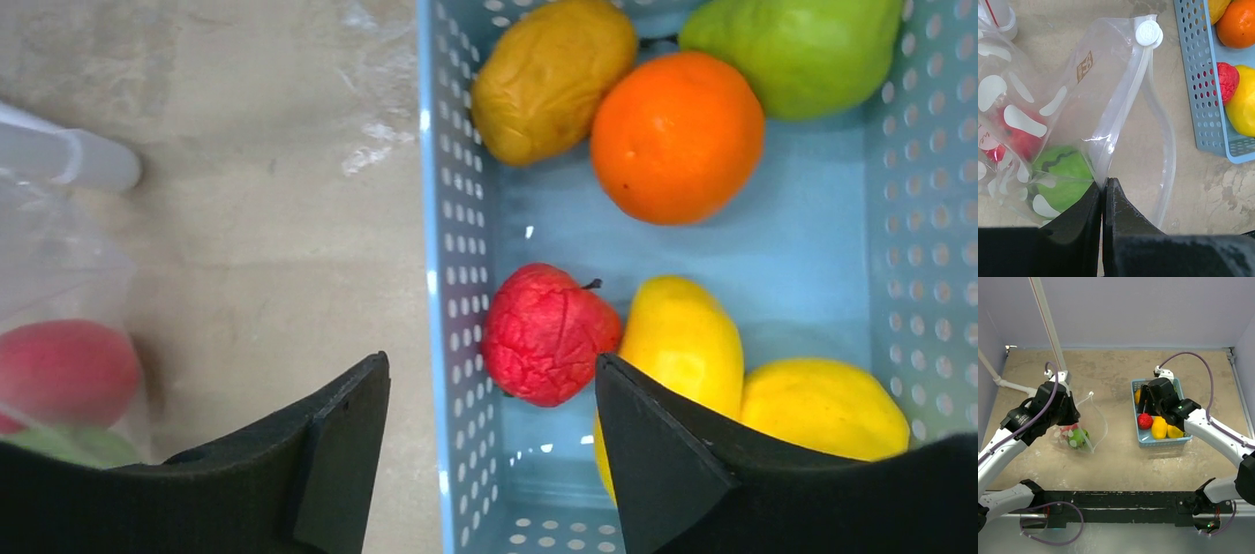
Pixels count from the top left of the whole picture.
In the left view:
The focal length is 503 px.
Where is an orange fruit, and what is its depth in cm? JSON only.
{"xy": [674, 136], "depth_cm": 20.1}
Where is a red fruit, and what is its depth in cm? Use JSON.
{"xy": [549, 333], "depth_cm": 22.3}
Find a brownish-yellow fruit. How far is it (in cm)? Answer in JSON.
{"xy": [553, 74], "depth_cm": 22.4}
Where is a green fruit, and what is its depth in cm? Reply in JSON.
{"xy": [796, 46], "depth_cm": 19.3}
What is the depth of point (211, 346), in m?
0.338
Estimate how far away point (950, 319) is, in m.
0.188
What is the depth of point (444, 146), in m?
0.221
